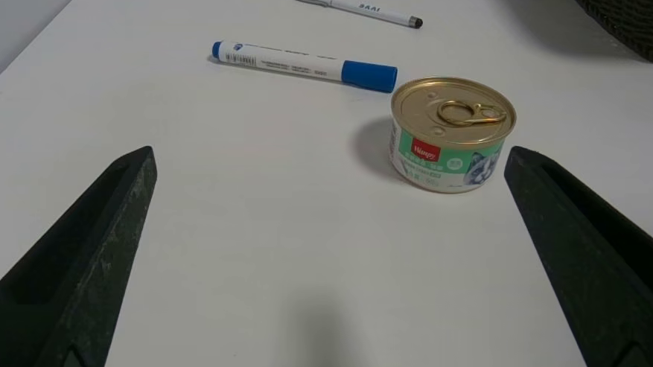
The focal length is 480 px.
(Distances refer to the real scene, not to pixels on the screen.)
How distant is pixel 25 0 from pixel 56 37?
4.2 cm

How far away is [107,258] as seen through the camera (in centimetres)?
8.6

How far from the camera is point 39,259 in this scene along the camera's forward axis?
79mm

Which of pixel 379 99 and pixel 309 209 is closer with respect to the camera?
pixel 309 209

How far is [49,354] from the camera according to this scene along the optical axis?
0.213 ft

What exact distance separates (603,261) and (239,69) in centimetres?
31.4

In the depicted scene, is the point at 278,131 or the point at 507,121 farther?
the point at 278,131

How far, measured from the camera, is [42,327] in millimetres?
67

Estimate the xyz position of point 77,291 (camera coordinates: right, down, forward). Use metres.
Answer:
(-0.040, 0.017, 0.074)

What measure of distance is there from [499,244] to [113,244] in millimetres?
199

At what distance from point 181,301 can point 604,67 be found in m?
0.344

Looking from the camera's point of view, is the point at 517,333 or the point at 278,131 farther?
the point at 278,131

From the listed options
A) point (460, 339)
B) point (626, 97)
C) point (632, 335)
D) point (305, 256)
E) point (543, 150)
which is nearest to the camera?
point (632, 335)

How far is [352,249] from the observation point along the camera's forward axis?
239 mm

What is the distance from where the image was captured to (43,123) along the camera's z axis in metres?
0.311

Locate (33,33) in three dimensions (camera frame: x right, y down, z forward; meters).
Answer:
(-0.268, -0.137, 0.411)

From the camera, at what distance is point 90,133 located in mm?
304

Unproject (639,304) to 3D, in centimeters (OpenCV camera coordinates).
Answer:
(4.9, 1.9, 8.0)

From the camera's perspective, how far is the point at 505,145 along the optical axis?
1.005 feet

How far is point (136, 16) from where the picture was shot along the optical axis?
0.438 meters

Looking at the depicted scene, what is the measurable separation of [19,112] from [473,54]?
343 millimetres

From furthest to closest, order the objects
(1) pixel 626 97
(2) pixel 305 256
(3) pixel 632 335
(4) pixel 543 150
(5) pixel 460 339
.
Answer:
1. (1) pixel 626 97
2. (4) pixel 543 150
3. (2) pixel 305 256
4. (5) pixel 460 339
5. (3) pixel 632 335

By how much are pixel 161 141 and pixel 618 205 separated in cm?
26.5
